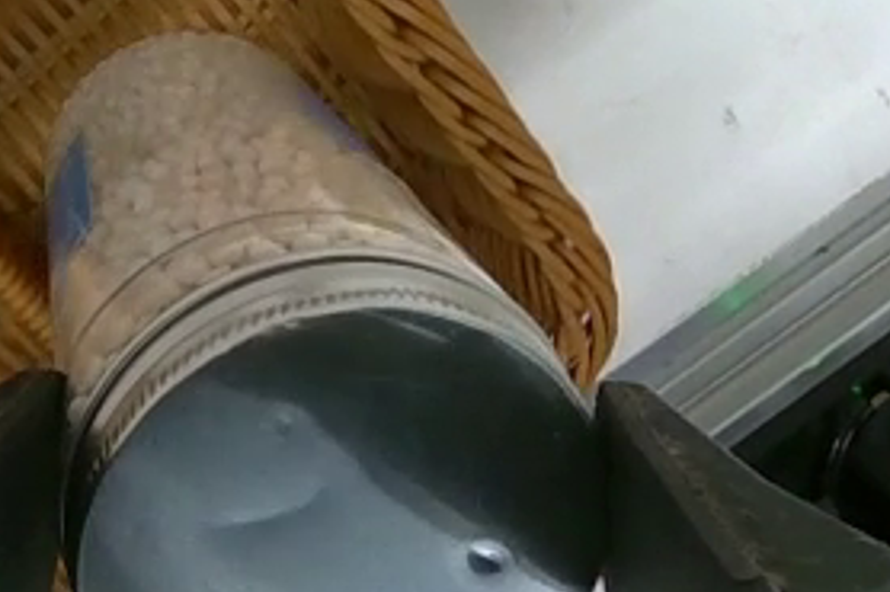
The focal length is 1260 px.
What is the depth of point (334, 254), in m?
0.135
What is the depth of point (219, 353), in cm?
12.1
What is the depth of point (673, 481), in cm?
10.8
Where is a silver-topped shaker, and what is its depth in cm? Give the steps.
Position in the image: (289, 414)
Opposite edges: (70, 414), (574, 384)
Apparent span = √((574 − 70)² + (414 − 384)²) = 505 px
Real span ≈ 5.3 cm
Distance from the camera = focal length × real span / apparent span = 1260 × 5.3 / 505 = 13.2 cm
